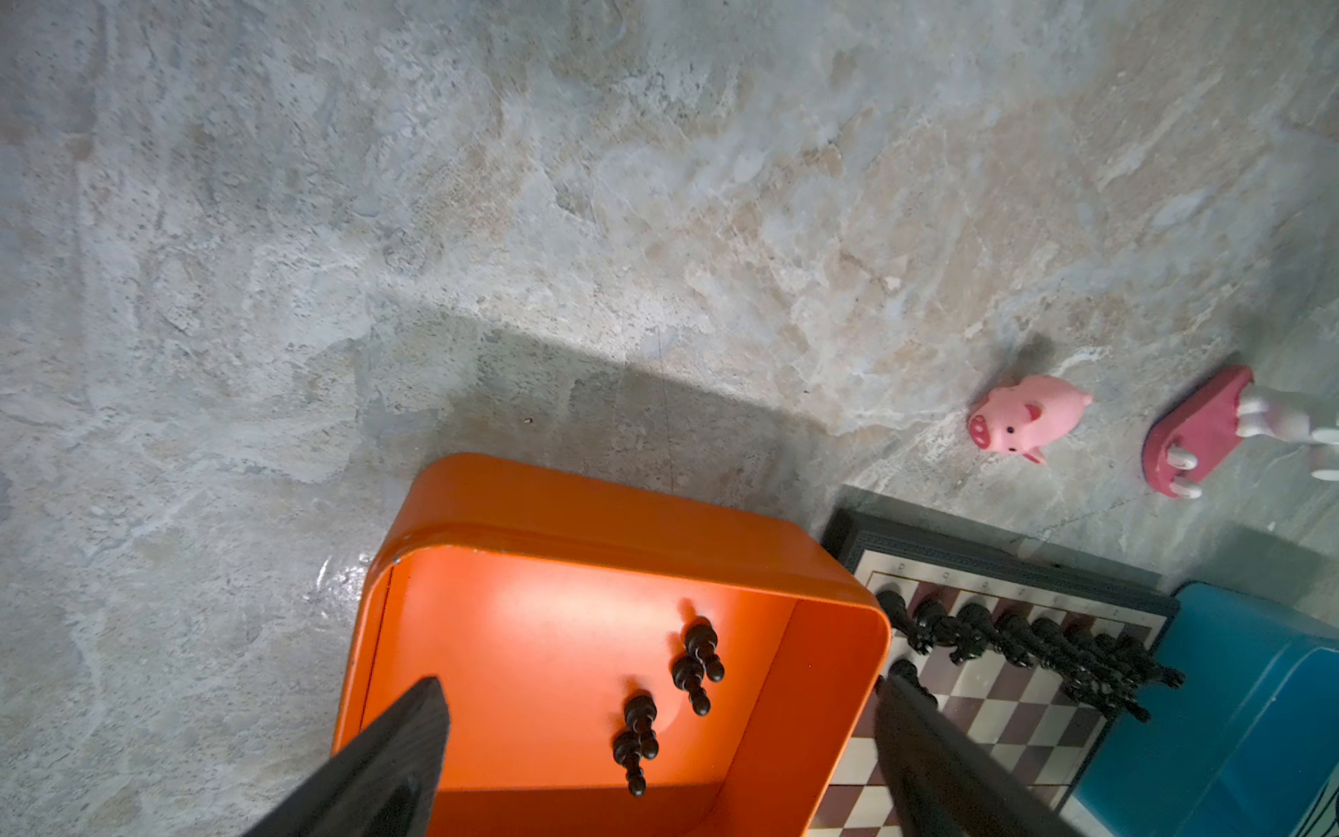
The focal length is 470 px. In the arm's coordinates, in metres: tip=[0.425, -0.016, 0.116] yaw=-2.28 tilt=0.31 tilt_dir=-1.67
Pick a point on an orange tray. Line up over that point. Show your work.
Orange tray: pixel (541, 579)
Spot straight below the gripper: (613, 564)
Error right in the picture ≈ -0.022 m
Error up in the picture ≈ -0.035 m
Picture right, in the arm's axes = (cos(yaw), sin(yaw)) = (cos(-2.28), sin(-2.28)) = (-0.651, -0.759)
Picture up, in the arm's axes = (-sin(yaw), cos(yaw)) = (0.759, -0.651)
Move = error right × picture right + error up × picture up = -0.022 × (-0.651, -0.759) + (-0.035) × (0.759, -0.651) = (-0.012, 0.039) m
Target = tip + move = (0.425, -0.016) + (-0.012, 0.039) = (0.413, 0.023) m
Length of the move = √((-0.012)² + 0.039²) = 0.041 m
Lined up to begin with (within 0.02 m)? 0.041 ≥ 0.02, so no
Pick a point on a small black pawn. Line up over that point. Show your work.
Small black pawn: pixel (685, 672)
Spot straight below the gripper: (613, 564)
Error right in the picture ≈ 0.039 m
Error up in the picture ≈ -0.087 m
Picture right, in the arm's axes = (cos(yaw), sin(yaw)) = (cos(-2.28), sin(-2.28)) = (-0.651, -0.759)
Picture up, in the arm's axes = (-sin(yaw), cos(yaw)) = (0.759, -0.651)
Move = error right × picture right + error up × picture up = 0.039 × (-0.651, -0.759) + (-0.087) × (0.759, -0.651) = (-0.091, 0.027) m
Target = tip + move = (0.425, -0.016) + (-0.091, 0.027) = (0.334, 0.011) m
Length of the move = √((-0.091)² + 0.027²) = 0.095 m
Lined up to begin with (within 0.02 m)? 0.095 ≥ 0.02, so no
